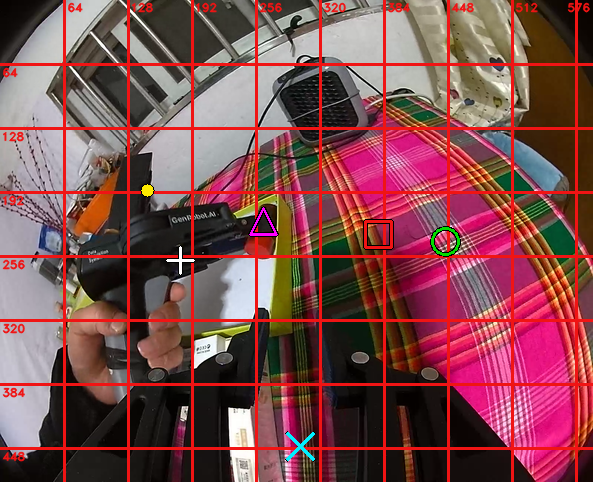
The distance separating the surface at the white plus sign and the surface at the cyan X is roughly 7.5 inches.
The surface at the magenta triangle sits 8.7 inches from the camera.
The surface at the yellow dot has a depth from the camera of 6.0 inches.
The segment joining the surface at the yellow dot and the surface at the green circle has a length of 9.7 inches.
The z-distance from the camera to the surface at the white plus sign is 7.8 inches.
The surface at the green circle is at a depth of 6.2 inches.
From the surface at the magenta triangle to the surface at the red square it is 4.3 inches.
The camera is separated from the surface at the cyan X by 4.9 inches.
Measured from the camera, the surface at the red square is 7.7 inches away.
